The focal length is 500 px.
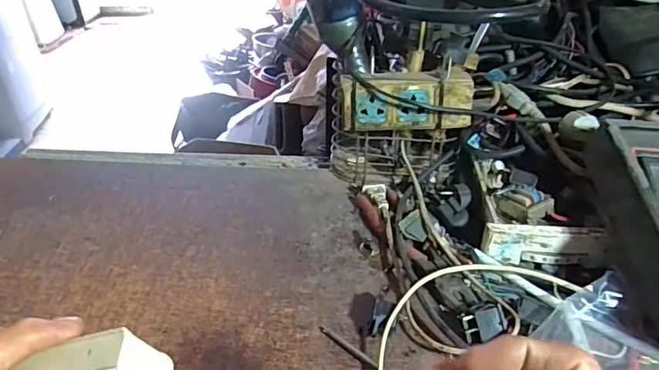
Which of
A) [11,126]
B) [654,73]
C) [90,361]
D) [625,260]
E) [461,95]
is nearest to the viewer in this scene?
[90,361]

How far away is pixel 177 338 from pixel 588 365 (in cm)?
31.6

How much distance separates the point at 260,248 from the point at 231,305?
0.078 meters

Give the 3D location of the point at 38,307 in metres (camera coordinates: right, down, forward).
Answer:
(-0.248, 0.104, 0.427)

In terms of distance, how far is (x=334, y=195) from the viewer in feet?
1.911

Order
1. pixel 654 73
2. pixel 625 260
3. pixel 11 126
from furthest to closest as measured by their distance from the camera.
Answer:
1. pixel 11 126
2. pixel 654 73
3. pixel 625 260

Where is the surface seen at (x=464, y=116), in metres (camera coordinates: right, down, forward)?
(0.140, -0.071, 0.520)

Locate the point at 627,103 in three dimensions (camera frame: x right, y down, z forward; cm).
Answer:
(35.6, -9.7, 59.8)

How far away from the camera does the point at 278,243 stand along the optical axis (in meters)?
0.510

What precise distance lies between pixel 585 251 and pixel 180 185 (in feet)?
1.439

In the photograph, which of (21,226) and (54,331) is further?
(21,226)

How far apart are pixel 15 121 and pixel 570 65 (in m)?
2.283

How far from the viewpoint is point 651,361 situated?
376 mm

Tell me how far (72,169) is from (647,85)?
0.708 meters

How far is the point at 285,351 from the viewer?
40.2 cm

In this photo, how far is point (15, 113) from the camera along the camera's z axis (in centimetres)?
219.0

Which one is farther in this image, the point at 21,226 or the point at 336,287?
the point at 21,226

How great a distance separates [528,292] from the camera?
448mm

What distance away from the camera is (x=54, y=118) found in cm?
254.9

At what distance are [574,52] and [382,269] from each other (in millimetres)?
434

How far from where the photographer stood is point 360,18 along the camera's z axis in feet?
1.805

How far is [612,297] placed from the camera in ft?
1.321
